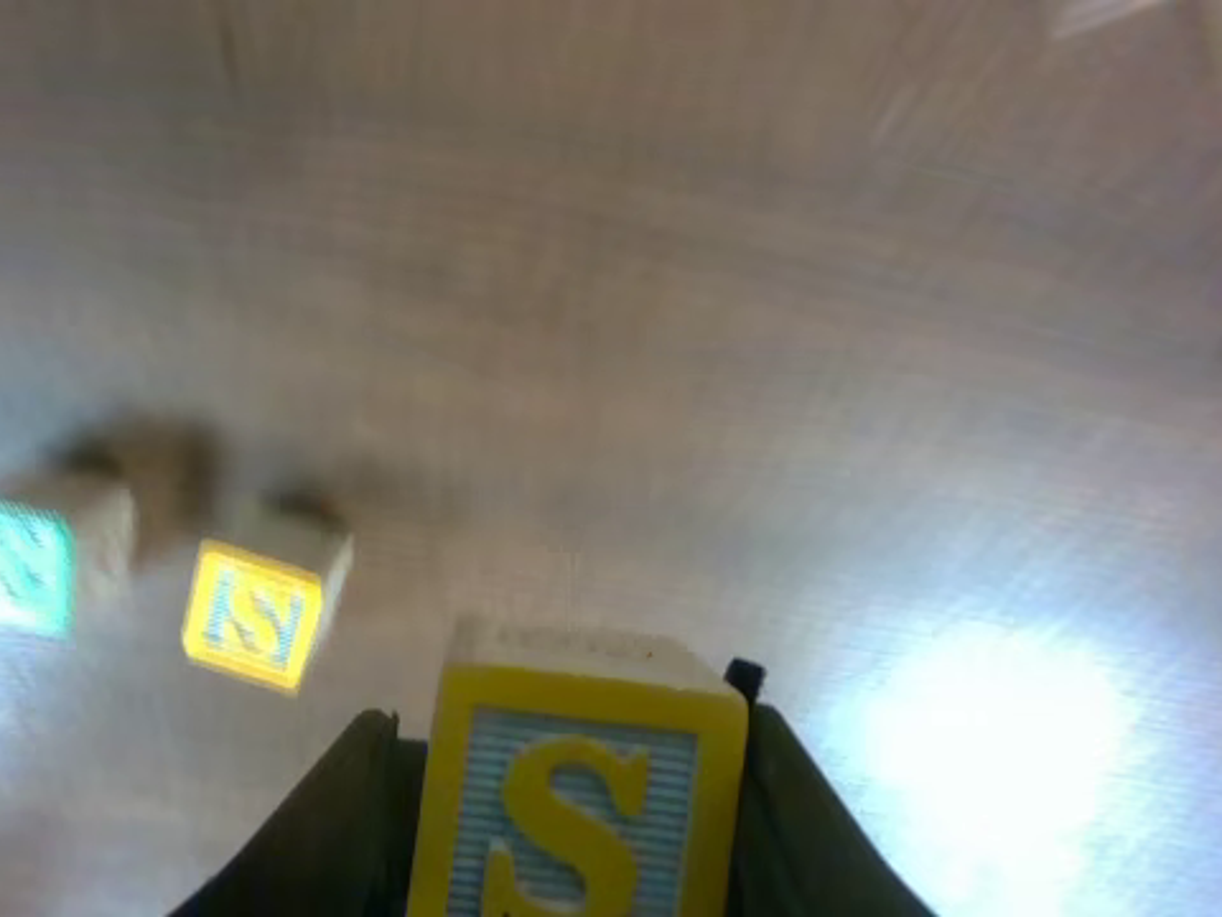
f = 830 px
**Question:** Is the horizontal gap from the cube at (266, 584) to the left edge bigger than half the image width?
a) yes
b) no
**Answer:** b) no

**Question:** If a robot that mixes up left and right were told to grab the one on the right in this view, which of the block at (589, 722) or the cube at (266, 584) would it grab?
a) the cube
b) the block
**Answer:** a) the cube

